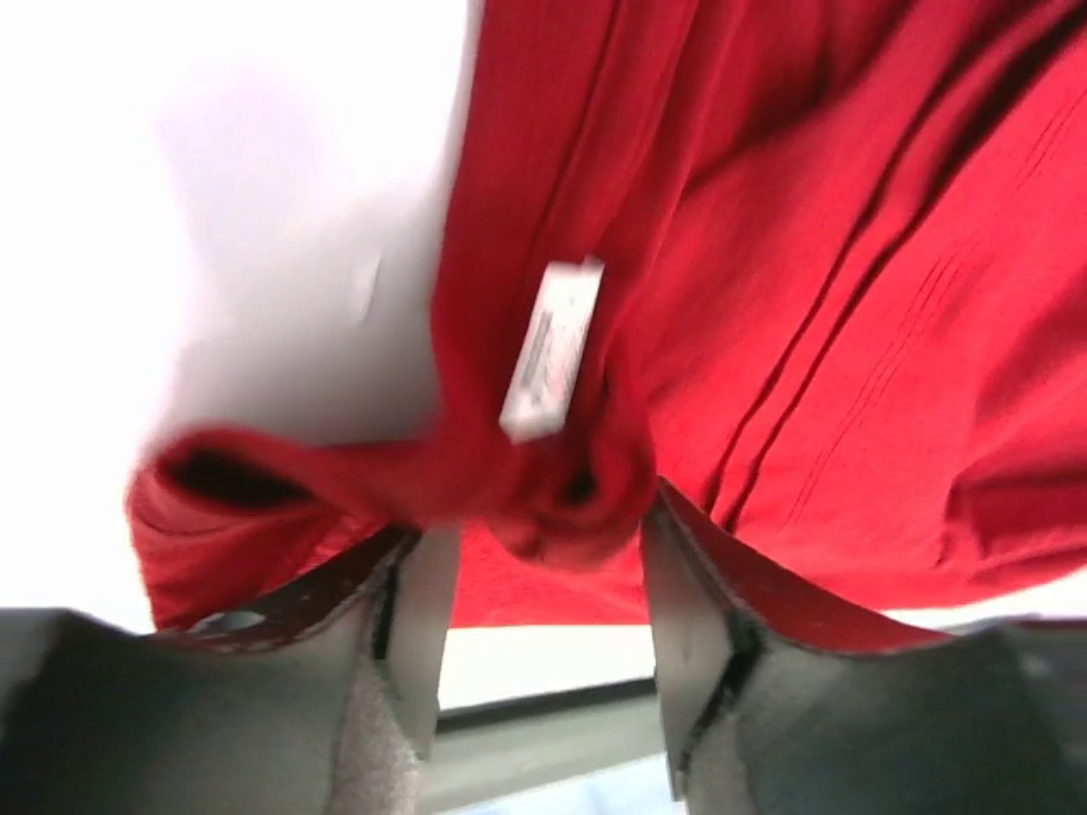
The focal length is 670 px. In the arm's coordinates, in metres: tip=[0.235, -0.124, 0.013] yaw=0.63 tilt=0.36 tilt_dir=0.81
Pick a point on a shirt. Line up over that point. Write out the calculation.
Shirt: at (563, 484)
Spot straight below the gripper: (545, 493)
Error right in the image ≈ 0.003 m
Error up in the image ≈ 0.008 m
Image right, in the arm's axes = (cos(yaw), sin(yaw)) = (cos(0.63), sin(0.63)) = (0.808, 0.589)
Image up, in the arm's axes = (-sin(yaw), cos(yaw)) = (-0.589, 0.808)
Move = error right × image right + error up × image up = 0.003 × (0.808, 0.589) + 0.008 × (-0.589, 0.808) = (-0.002, 0.008) m
New position = tip + move = (0.235, -0.124) + (-0.002, 0.008) = (0.233, -0.116) m
Distance to move = √((-0.002)² + 0.008²) = 0.008 m
Lined up already (within 0.02 m)? 0.008 < 0.02, so yes
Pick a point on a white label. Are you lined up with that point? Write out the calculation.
White label: at (551, 348)
Spot straight below the gripper: (545, 493)
Error right in the image ≈ 0.002 m
Error up in the image ≈ 0.039 m
Image right, in the arm's axes = (cos(yaw), sin(yaw)) = (cos(0.63), sin(0.63)) = (0.808, 0.589)
Image up, in the arm's axes = (-sin(yaw), cos(yaw)) = (-0.589, 0.808)
Move = error right × image right + error up × image up = 0.002 × (0.808, 0.589) + 0.039 × (-0.589, 0.808) = (-0.021, 0.033) m
New position = tip + move = (0.235, -0.124) + (-0.021, 0.033) = (0.214, -0.091) m
Distance to move = √((-0.021)² + 0.033²) = 0.039 m
Lined up (within 0.02 m)? 0.039 ≥ 0.02, so no
